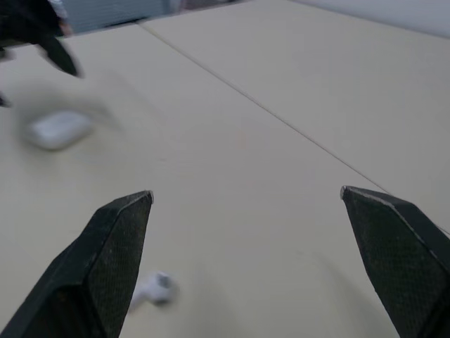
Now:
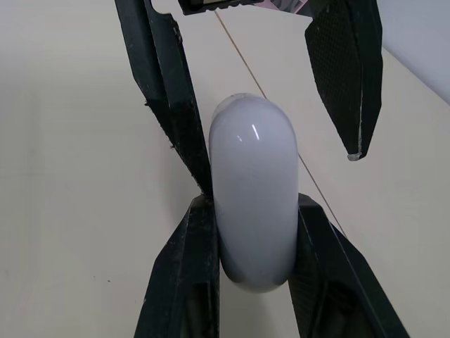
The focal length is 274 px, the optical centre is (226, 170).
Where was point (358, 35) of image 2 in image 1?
moved
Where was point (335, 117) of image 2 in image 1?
on the gripper
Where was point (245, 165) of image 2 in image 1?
out of view
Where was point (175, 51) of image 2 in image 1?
moved
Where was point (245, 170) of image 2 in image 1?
out of view
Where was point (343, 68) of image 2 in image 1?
on the gripper
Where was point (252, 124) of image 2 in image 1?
out of view
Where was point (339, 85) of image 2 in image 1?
on the gripper
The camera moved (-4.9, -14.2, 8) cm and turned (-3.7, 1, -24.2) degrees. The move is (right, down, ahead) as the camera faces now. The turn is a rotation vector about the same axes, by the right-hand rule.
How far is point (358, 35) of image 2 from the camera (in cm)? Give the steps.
Same point in image 1: it moved, so can't triangulate
Depth by eye ≈ 7.7 cm
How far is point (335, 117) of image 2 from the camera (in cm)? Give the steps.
Same point in image 1: it moves with the camera, so can't triangulate
Depth by eye ≈ 9.5 cm
